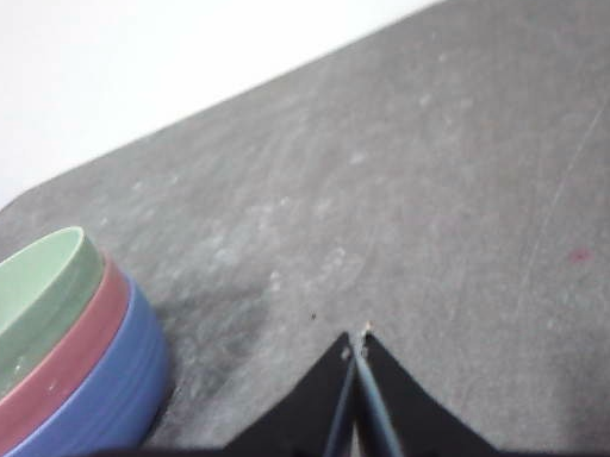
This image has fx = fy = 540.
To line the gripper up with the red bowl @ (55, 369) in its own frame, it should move 140mm to the left and 75mm down.
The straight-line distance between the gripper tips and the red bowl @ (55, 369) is 187mm.
